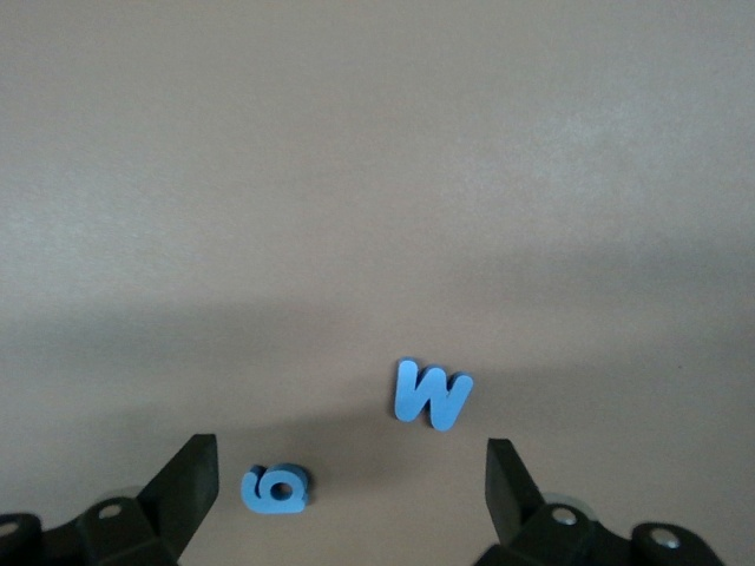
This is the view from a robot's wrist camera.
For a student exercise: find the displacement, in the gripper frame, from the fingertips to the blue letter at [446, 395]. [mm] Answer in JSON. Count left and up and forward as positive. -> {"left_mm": -44, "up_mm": 1, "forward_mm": 70}
